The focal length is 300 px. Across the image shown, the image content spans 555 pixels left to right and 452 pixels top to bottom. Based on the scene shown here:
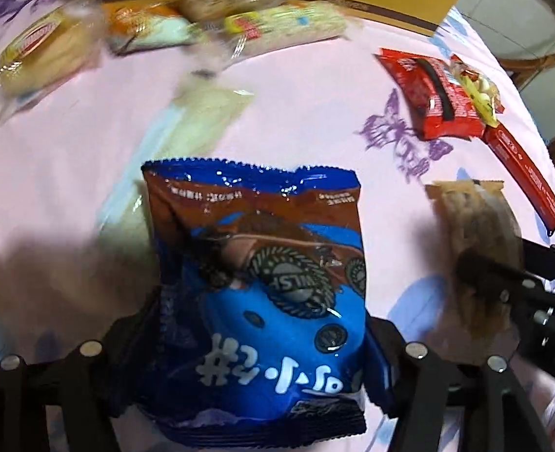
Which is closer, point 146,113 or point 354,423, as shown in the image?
point 354,423

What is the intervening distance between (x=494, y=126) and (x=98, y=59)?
29.2 centimetres

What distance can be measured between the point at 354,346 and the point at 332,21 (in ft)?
0.678

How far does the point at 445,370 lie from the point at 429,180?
0.135 metres

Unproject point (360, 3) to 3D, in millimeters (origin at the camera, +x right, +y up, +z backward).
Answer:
(77, 191, -202)

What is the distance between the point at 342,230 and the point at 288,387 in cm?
5.5

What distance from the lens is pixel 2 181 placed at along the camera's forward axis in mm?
115

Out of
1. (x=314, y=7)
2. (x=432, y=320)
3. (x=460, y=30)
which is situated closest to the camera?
(x=432, y=320)

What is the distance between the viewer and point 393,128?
7.05 inches

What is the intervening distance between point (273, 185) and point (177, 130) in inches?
3.02

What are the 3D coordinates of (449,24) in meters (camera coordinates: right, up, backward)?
(0.225, 0.246, -0.267)

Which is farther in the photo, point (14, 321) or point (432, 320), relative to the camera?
point (432, 320)

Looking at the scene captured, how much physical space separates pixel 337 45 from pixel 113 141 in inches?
6.86

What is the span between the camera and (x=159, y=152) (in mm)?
141

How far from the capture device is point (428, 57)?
184 millimetres

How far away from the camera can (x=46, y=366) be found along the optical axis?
0.203 ft

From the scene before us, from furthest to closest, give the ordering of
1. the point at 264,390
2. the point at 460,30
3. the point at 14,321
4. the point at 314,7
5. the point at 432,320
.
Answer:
the point at 460,30 > the point at 314,7 > the point at 432,320 > the point at 14,321 > the point at 264,390

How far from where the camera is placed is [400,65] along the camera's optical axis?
7.41 inches

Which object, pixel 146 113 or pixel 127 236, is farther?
pixel 146 113

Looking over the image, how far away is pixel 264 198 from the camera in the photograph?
0.331ft

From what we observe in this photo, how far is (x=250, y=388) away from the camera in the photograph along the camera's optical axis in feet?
0.249

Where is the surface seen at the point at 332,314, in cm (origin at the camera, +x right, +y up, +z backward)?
(1.7, -2.8, -9.0)

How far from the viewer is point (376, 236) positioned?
15.1cm
